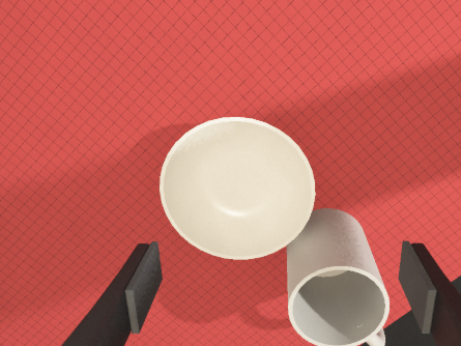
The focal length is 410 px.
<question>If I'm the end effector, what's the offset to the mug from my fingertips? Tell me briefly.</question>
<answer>Head 48 mm right, 142 mm down and 159 mm forward.</answer>
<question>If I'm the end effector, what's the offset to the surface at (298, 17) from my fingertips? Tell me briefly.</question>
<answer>Head 14 mm right, 80 mm up and 190 mm forward.</answer>
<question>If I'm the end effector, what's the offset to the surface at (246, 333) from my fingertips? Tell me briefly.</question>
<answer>Head 32 mm left, 211 mm down and 187 mm forward.</answer>
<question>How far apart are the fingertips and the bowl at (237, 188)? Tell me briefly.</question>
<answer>Roughly 196 mm.</answer>
